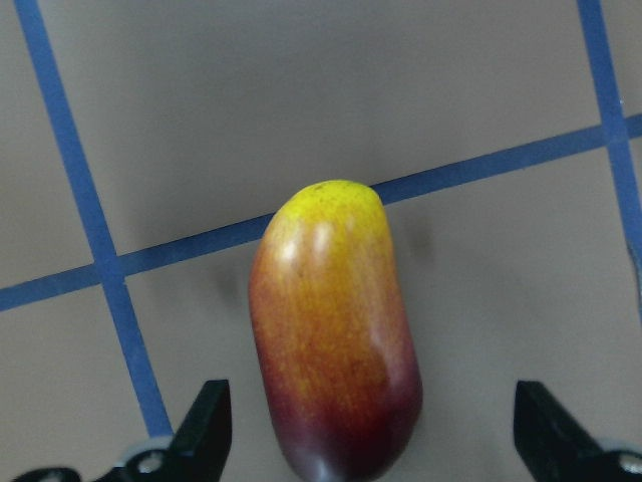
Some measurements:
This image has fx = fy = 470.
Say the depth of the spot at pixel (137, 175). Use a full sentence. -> From the viewpoint of this photo, the spot at pixel (137, 175) is 7.9 inches away.
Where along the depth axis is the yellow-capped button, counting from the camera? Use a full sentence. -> I can't find the yellow-capped button in this picture.
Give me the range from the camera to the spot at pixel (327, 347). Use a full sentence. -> Relative to the camera, the spot at pixel (327, 347) sits at a depth of 6.2 inches.
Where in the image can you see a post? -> I don't see the post anywhere in the frame.
